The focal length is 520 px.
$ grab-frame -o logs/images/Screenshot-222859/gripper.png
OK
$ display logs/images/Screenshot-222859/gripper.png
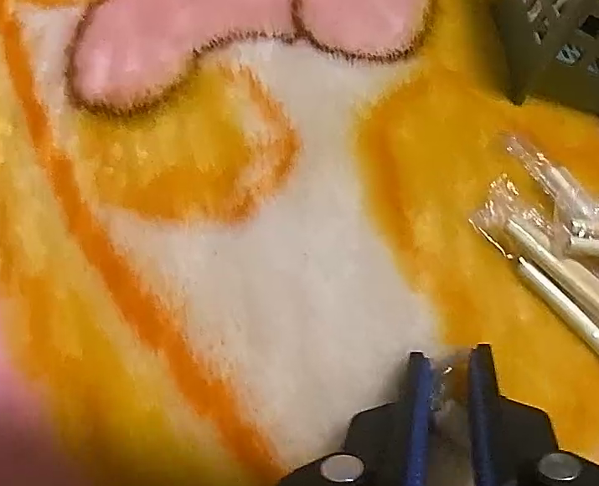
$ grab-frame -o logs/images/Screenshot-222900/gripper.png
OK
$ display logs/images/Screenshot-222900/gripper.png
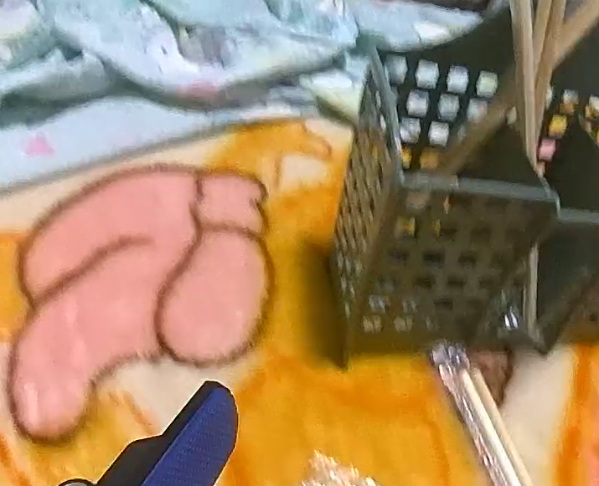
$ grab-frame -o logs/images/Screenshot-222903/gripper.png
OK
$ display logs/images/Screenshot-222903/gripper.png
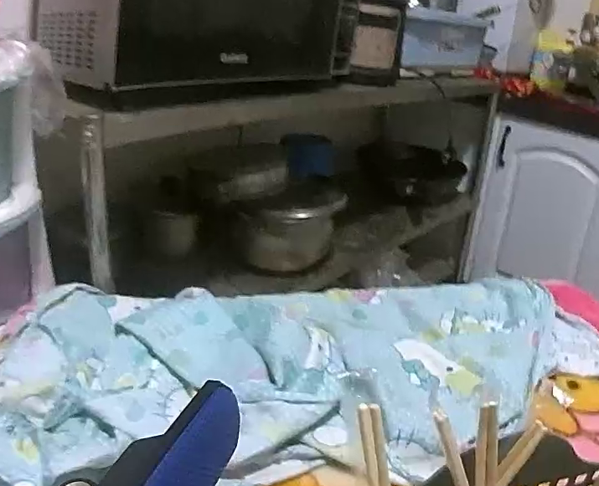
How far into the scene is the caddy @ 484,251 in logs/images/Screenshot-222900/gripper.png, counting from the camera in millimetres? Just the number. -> 186
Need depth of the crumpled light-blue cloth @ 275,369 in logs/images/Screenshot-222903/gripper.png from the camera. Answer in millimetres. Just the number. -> 451
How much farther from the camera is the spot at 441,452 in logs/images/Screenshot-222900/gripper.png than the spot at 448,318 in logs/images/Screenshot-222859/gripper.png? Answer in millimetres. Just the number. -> 78
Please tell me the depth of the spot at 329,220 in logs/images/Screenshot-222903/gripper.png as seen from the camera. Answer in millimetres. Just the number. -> 985
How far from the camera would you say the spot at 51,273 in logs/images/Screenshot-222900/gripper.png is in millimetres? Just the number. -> 247
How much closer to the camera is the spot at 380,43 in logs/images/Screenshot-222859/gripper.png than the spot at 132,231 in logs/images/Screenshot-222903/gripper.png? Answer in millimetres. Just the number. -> 787
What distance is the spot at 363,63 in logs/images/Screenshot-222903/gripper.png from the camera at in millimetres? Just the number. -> 949
